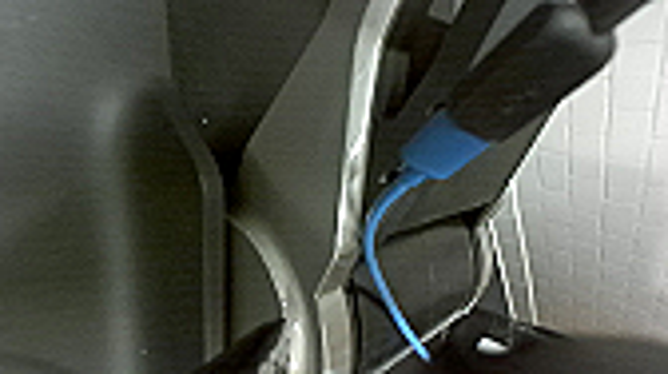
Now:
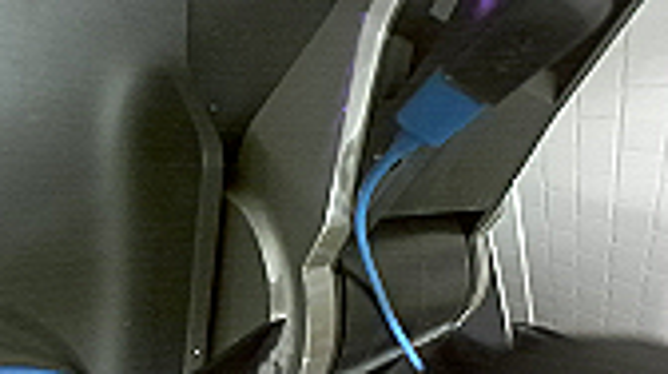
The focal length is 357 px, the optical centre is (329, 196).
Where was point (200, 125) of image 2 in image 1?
[196, 150]
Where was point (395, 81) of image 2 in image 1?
[394, 93]
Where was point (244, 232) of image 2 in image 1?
[251, 256]
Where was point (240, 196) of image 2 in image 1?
[243, 220]
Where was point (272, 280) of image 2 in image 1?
[285, 306]
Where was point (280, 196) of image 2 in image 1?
[285, 221]
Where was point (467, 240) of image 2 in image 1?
[471, 235]
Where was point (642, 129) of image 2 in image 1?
[633, 86]
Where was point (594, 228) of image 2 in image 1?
[586, 187]
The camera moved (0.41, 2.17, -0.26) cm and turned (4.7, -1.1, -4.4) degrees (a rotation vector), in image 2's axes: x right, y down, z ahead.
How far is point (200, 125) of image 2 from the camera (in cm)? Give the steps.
Same point in image 1: (196, 150)
Lens distortion: small
Corrected for the turn = (196, 150) rotated by (-4.7, 1.1, 4.4) degrees = (208, 170)
Parallax in y = 170 − 125 = 45 px
Pixels from centre = 170 − 196 = -26 px
Depth = (focal length × move down − pixels from centre × move ahead) / parallax = (357 × 2.17 − (-26) × (-0.26)) / 45 = (774.69 − 6.76) / 45 = 767.93 / 45 = 17.1 cm
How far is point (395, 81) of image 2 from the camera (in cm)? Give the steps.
Same point in image 1: (394, 93)
Lens distortion: small
Corrected for the turn = (394, 93) rotated by (-4.7, 1.1, 4.4) degrees = (406, 129)
Parallax in y = 129 − 81 = 48 px
Pixels from centre = 129 − 196 = -67 px
Depth = (focal length × move down − pixels from centre × move ahead) / parallax = (357 × 2.17 − (-67) × (-0.26)) / 48 = (774.69 − 17.42) / 48 = 757.27 / 48 = 15.8 cm
